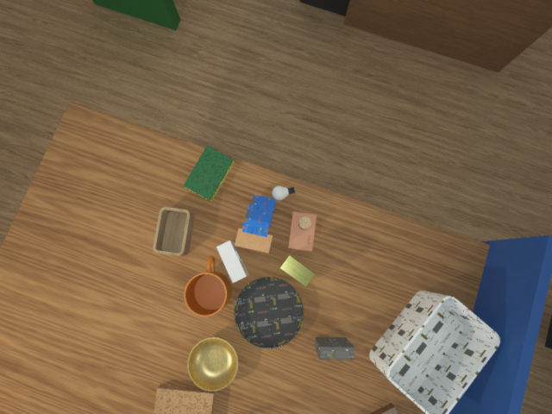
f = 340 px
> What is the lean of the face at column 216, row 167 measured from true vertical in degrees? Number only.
90
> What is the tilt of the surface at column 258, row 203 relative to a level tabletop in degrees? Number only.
50
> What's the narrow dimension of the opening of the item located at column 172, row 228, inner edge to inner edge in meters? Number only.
0.058
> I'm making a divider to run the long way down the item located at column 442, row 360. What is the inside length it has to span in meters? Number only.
0.195
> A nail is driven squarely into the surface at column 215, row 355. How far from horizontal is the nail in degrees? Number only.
90
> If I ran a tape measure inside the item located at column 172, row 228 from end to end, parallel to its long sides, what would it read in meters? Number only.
0.093
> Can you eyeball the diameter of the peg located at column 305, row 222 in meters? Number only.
0.029
